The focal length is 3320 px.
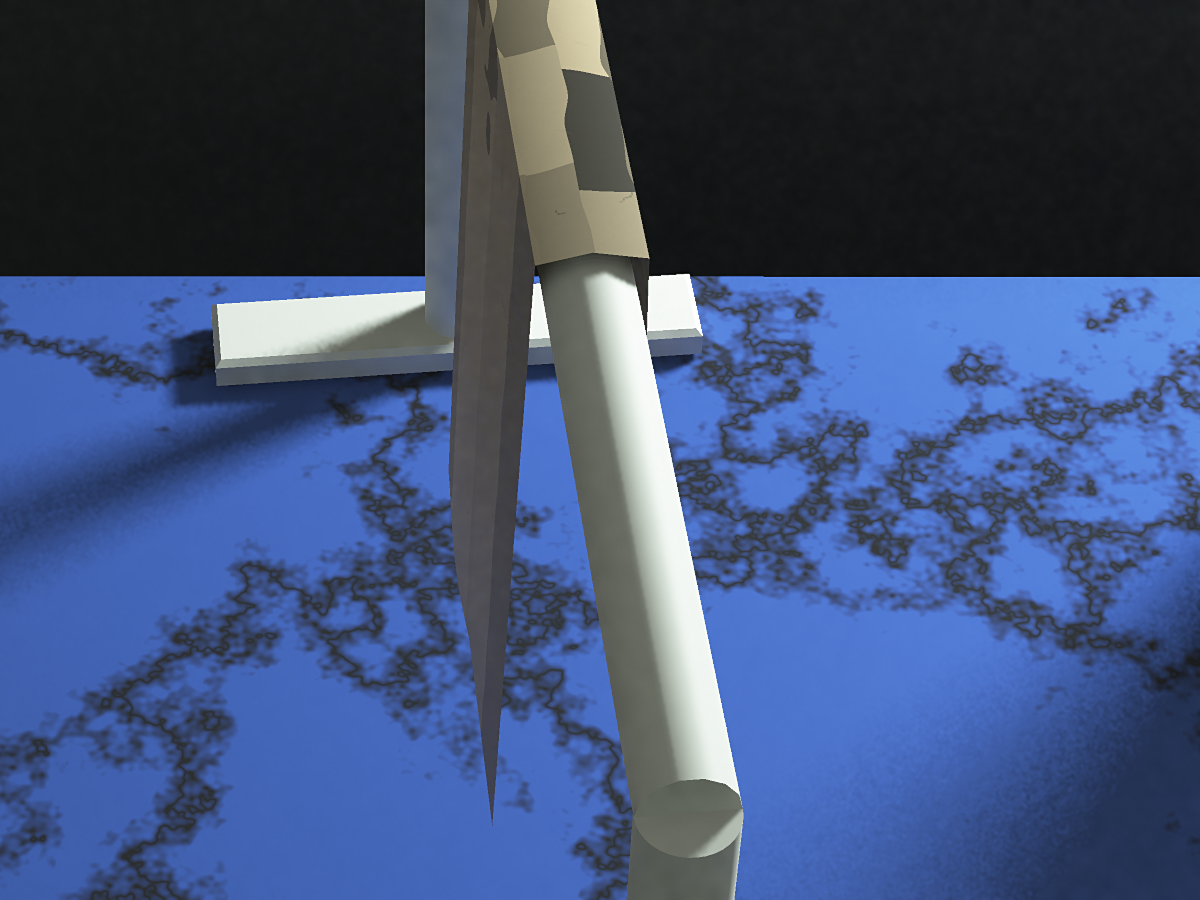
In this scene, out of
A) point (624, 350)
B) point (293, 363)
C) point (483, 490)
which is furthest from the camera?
point (293, 363)

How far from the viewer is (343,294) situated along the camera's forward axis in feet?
3.662

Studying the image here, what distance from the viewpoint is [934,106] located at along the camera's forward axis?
1.297m

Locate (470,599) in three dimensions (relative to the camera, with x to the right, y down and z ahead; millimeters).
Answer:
(-35, 40, 887)

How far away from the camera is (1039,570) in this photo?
104.1 centimetres

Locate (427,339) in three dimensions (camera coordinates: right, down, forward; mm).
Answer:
(-56, -36, 1086)

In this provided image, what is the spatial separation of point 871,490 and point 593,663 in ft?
0.382

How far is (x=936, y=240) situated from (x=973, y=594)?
341 mm

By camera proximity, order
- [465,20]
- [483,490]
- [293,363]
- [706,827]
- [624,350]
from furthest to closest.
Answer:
[293,363] > [465,20] > [483,490] > [624,350] > [706,827]

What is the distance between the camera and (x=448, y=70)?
100.6 cm

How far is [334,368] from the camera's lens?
1.083 m

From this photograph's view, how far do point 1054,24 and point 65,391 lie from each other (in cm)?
42.1

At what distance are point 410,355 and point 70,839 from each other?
0.696ft

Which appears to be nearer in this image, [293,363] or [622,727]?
[622,727]

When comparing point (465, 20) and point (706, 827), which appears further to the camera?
point (465, 20)

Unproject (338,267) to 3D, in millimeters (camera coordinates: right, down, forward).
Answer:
(-106, -74, 1346)

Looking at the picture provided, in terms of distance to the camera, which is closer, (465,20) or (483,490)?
(483,490)

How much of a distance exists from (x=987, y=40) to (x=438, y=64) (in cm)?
33.5

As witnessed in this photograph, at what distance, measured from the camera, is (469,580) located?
88.6cm

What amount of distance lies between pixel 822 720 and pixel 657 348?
0.523ft

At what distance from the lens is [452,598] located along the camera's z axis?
102.4 centimetres

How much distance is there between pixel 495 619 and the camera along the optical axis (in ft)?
2.700

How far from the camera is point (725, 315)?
1.116m
